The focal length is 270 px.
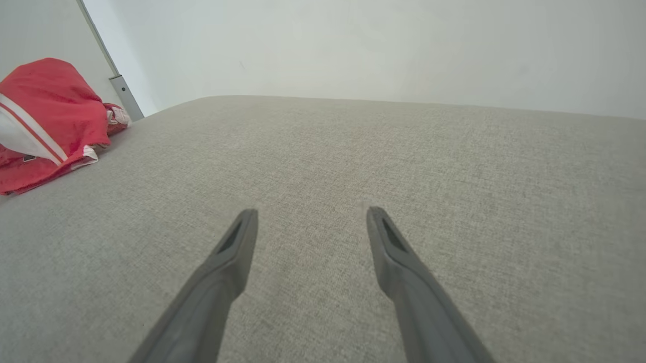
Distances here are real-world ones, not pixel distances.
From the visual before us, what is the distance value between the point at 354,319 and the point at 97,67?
1.18 metres

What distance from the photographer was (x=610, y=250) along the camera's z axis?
0.11 m

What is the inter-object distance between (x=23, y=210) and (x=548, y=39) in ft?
2.02

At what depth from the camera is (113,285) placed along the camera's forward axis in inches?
5.29

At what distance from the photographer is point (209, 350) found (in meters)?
0.06

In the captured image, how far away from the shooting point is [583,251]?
0.355ft

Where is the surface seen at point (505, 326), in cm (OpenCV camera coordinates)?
(6.4, 5.1, 8.9)

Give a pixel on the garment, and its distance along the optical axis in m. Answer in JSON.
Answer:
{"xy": [50, 100], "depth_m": 0.318}

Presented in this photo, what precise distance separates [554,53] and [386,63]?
24.7 centimetres

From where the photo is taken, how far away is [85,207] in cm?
20.2

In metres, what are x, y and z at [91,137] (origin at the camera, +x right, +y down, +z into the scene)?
(-0.269, -0.052, 0.317)

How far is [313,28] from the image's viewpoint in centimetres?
56.2

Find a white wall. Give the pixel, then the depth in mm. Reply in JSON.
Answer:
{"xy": [355, 39], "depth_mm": 526}

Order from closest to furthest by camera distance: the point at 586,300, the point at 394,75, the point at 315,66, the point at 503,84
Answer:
the point at 586,300 → the point at 503,84 → the point at 394,75 → the point at 315,66

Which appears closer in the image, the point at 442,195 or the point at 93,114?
the point at 442,195

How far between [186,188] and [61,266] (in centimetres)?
8.7

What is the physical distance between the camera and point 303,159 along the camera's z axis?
0.696 ft

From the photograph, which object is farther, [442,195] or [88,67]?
[88,67]

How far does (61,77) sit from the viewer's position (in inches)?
13.42
